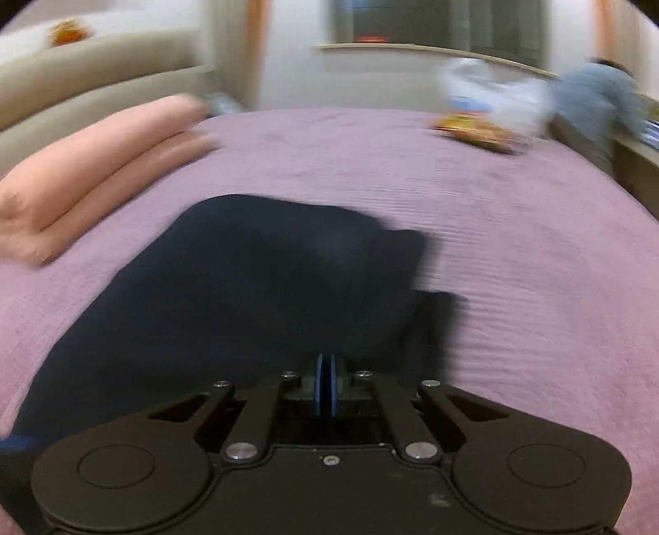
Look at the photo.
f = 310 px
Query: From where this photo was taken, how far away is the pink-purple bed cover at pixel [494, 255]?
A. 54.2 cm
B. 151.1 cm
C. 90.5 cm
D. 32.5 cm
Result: D. 32.5 cm
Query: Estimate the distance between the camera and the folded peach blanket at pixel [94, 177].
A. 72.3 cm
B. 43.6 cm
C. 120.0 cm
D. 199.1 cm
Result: B. 43.6 cm
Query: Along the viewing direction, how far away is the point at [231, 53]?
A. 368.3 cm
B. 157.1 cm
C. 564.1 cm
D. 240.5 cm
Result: B. 157.1 cm
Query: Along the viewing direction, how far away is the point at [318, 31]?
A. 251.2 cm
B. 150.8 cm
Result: B. 150.8 cm
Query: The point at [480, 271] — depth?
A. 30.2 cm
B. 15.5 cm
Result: A. 30.2 cm
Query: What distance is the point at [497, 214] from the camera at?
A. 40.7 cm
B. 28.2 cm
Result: A. 40.7 cm
